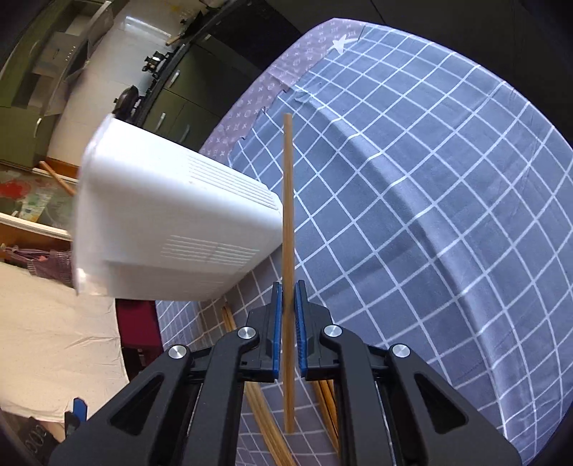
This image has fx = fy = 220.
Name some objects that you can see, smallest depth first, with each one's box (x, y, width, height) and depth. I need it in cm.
white plastic container: [73, 115, 209, 186], 10.6 cm
green cabinet: [165, 45, 87, 73], 119.5 cm
green cabinet: [143, 89, 43, 49], 120.2 cm
green cabinet: [168, 102, 52, 50], 139.1 cm

